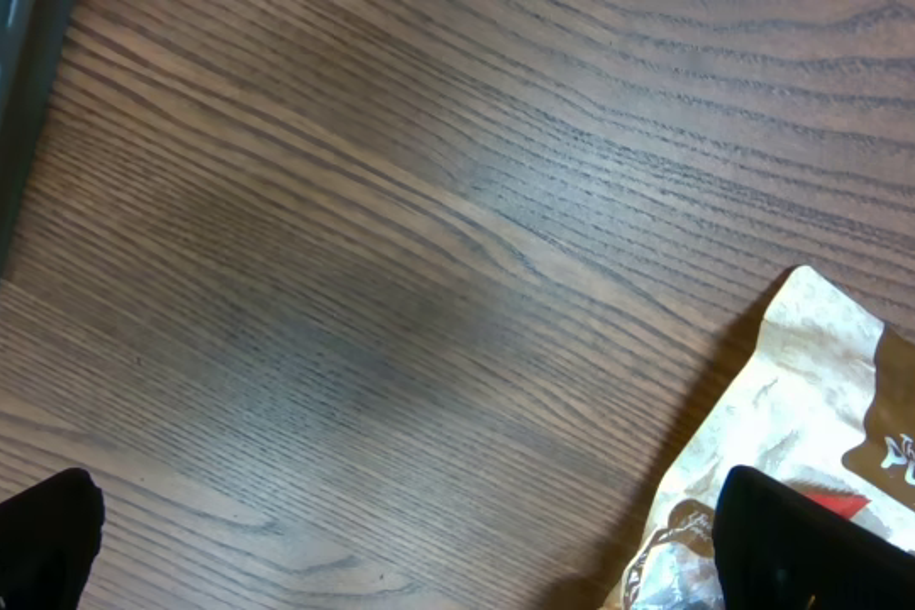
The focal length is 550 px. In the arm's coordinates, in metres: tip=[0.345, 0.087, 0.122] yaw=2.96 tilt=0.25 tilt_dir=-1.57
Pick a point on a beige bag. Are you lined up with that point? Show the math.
Beige bag: at (819, 417)
Spot straight below the gripper: (404, 325)
Gap right in the picture ≈ 0.147 m
Gap up in the picture ≈ -0.023 m
Picture right, in the arm's axes = (cos(yaw), sin(yaw)) = (cos(2.96), sin(2.96)) = (-0.984, 0.181)
Picture up, in the arm's axes = (-sin(yaw), cos(yaw)) = (-0.181, -0.984)
Move = gap right · picture right + gap up · picture up = 0.147 · (-0.984, 0.181) + (-0.023) · (-0.181, -0.984) = (-0.140, 0.049) m
Goal = tip + move = (0.345, 0.087) + (-0.140, 0.049) = (0.205, 0.136) m
Distance to move = √((-0.140)² + 0.049²) = 0.148 m
Lined up (within 0.02 m)? 0.148 ≥ 0.02, so no
